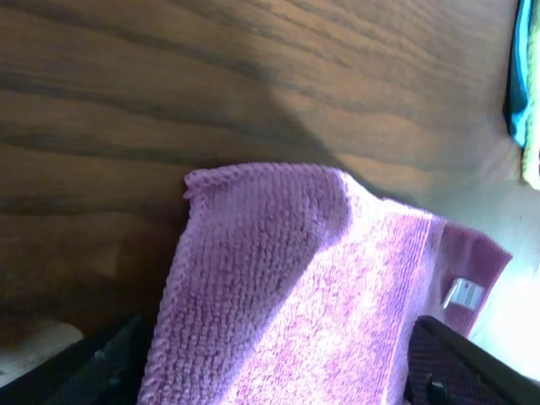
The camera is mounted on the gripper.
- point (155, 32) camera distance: 3.6 inches.
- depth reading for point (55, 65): 3.0 inches.
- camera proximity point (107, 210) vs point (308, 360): Point (107, 210).
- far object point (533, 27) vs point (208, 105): Point (533, 27).
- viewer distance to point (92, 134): 3.3 inches.
